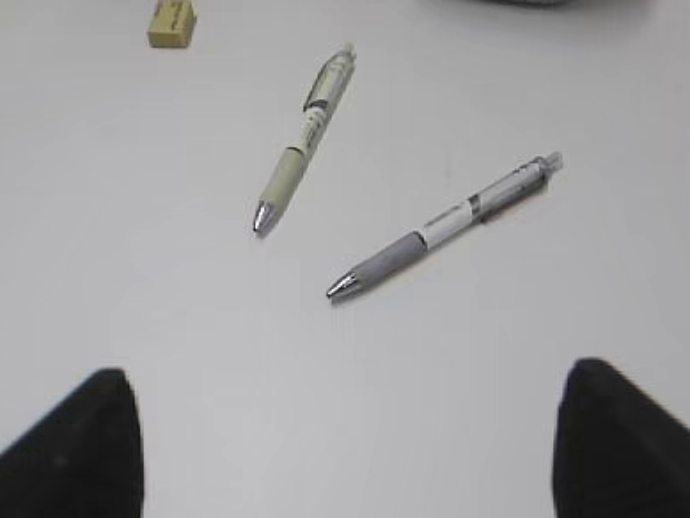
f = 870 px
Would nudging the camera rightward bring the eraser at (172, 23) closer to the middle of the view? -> no
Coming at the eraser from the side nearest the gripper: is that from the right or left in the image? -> right
